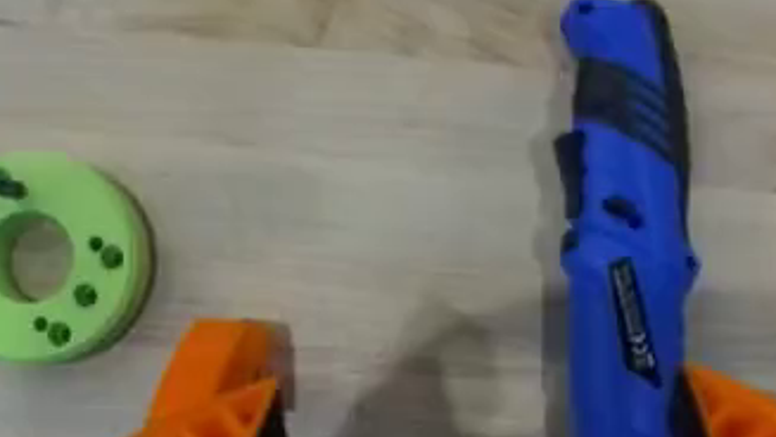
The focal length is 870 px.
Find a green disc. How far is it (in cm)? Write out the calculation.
Pixel: (27, 191)
Edge pixels: (39, 153), (39, 362)
Apparent size = 362 - 153 = 209 px
True size: about 8.7 cm
Depth = focal length * true size / apparent size = 870 * 8.7 / 209 = 36.2 cm
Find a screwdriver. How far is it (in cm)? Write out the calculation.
Pixel: (622, 148)
Edge pixels: (569, 283), (697, 275)
Apparent size = sqrt((697 - 569)^2 + (283 - 275)^2) = 128 px
True size: about 5.2 cm
Depth = focal length * true size / apparent size = 870 * 5.2 / 128 = 35.3 cm
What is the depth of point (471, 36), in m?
0.383
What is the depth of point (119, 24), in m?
0.383
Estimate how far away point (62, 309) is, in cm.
36.0
